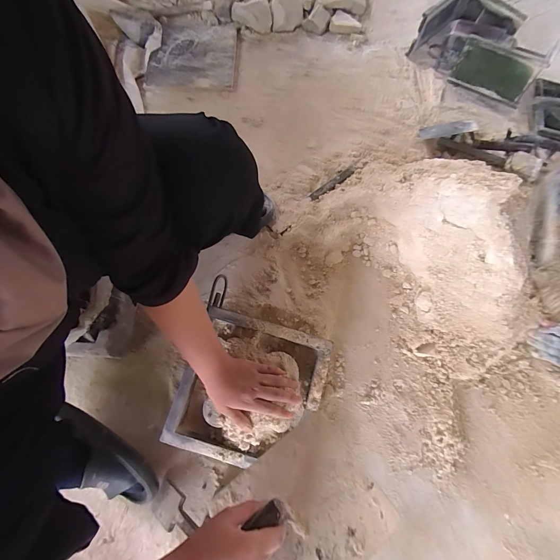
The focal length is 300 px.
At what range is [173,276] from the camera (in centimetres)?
35.4

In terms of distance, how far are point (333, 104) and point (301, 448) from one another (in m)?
0.851

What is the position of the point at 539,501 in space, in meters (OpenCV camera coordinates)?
(0.526, 0.450, 0.607)

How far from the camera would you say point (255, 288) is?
685 mm

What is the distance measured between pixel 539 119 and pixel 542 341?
615 millimetres

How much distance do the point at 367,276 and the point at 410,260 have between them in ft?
0.334

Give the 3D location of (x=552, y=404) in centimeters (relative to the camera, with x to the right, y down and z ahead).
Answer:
(61.2, 27.9, 67.2)

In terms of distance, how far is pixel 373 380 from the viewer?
64.8 cm

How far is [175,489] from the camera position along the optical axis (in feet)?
1.831

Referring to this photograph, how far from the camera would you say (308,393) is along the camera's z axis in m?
0.522

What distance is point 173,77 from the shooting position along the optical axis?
0.832m

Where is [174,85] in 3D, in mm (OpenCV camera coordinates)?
(-291, -536, 827)

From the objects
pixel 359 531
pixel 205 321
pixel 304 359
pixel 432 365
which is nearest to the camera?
pixel 359 531

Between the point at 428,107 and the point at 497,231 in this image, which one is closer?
the point at 497,231

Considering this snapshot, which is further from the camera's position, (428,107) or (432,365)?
(428,107)

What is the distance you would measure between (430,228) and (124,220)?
60.5cm

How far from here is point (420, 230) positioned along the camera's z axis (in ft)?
2.182

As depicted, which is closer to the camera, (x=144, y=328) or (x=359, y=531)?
(x=359, y=531)

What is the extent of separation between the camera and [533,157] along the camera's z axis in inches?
30.12

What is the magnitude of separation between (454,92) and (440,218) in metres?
0.499

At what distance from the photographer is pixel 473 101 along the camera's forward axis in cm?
86.8

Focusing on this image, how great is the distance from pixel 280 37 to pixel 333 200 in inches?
22.60

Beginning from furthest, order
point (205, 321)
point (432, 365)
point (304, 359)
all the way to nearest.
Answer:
point (432, 365) > point (304, 359) > point (205, 321)
